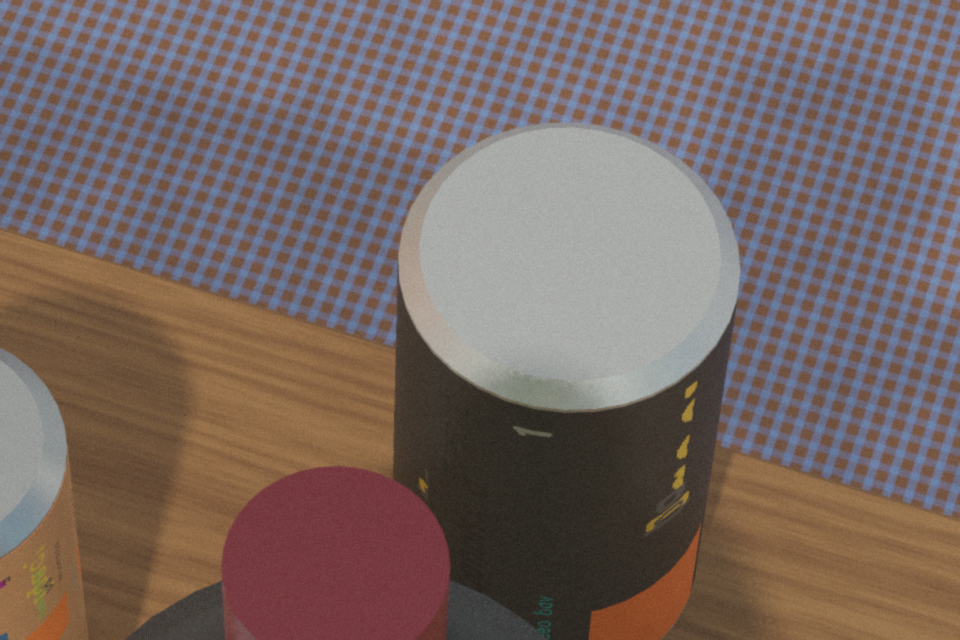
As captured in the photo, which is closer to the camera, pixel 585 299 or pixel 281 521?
pixel 281 521

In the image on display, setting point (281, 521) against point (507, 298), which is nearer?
point (281, 521)

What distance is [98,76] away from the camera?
2015mm

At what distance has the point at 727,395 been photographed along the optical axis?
1.93 meters

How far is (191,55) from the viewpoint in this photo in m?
2.02

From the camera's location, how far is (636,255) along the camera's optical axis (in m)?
0.80

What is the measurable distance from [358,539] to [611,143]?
0.902ft

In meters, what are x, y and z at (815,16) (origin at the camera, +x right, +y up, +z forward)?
(0.165, 0.149, 2.047)

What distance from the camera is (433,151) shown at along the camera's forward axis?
2.00 meters

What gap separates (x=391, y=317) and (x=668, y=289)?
115.5 cm

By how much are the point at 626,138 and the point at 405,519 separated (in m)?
0.27

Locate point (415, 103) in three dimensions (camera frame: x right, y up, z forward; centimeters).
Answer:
(-3.1, 10.5, 201.2)

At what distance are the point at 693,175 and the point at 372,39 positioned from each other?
1229 mm

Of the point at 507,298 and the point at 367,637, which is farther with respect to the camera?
the point at 507,298

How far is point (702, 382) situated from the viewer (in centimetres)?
80.0

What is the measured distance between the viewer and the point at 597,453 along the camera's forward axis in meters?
0.80

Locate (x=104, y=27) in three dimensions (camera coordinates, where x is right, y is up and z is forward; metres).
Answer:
(-0.183, 0.143, 2.031)

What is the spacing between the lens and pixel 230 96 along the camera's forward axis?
2011mm

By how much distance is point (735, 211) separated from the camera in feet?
6.51

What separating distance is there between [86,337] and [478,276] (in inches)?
6.30

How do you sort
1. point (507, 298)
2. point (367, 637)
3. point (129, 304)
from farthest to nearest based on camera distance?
point (129, 304), point (507, 298), point (367, 637)

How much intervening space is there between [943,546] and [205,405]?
165 millimetres

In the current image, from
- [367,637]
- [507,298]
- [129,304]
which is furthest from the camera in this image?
[129,304]
